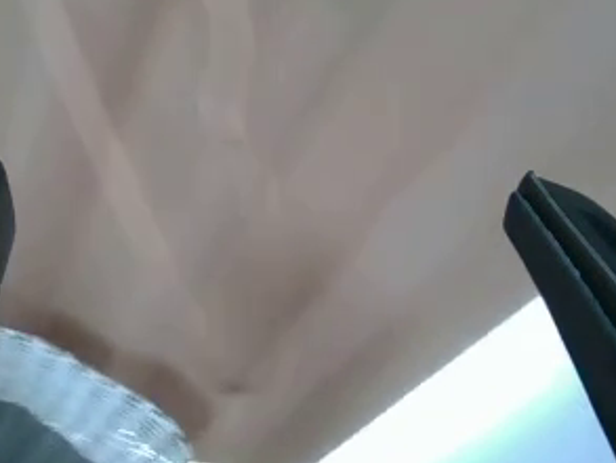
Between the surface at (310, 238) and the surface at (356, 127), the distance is 16.6 cm.
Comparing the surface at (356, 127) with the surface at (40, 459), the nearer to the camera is the surface at (356, 127).
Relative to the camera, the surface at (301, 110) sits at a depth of 63.5 cm.
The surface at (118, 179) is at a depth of 69.8 cm.
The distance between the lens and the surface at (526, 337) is 86.8 cm.
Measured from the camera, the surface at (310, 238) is 77.2 cm away.
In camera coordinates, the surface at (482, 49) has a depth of 59.2 cm.
